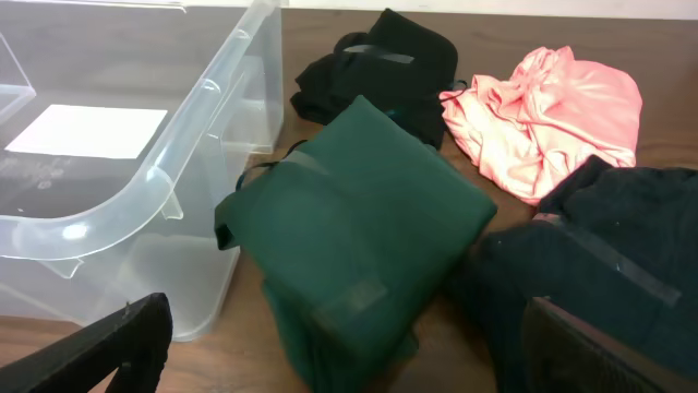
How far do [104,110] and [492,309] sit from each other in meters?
0.396

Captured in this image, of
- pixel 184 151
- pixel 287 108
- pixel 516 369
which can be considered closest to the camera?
pixel 184 151

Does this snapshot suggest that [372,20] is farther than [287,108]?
Yes

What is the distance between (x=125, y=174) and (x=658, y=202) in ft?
1.324

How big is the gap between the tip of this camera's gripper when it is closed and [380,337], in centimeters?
9.5

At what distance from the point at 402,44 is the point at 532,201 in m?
0.210

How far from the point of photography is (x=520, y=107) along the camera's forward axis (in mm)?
325

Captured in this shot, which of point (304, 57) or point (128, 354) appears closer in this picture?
point (128, 354)

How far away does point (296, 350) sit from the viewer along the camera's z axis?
0.191 m

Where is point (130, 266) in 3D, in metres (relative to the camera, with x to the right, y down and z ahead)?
(-0.088, 0.029, 0.144)

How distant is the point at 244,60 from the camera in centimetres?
19.3

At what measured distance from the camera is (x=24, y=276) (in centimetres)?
15.6

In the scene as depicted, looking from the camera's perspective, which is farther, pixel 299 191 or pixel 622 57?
pixel 622 57

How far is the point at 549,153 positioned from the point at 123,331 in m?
0.309

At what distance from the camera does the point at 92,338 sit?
71mm

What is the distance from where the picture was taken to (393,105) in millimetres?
320

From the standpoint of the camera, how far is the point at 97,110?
35.8cm

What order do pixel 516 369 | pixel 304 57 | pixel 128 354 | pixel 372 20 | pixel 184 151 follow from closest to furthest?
pixel 128 354 → pixel 184 151 → pixel 516 369 → pixel 304 57 → pixel 372 20

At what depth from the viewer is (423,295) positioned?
0.204 m

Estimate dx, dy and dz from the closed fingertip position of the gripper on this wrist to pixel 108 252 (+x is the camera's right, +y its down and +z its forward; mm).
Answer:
(-75, -17, 17)

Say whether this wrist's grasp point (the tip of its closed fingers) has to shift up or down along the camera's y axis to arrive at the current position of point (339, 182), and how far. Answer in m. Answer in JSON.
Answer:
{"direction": "up", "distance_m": 0.043}

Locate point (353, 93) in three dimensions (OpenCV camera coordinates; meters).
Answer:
(0.007, -0.094, 0.326)

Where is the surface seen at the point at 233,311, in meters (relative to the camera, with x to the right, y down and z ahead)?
(-0.071, 0.074, 0.225)

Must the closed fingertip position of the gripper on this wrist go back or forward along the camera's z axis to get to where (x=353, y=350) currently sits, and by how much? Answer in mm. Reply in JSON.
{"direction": "forward", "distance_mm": 78}

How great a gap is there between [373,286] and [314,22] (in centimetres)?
44.9

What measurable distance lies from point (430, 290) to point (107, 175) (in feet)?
0.909

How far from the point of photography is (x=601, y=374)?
0.067m
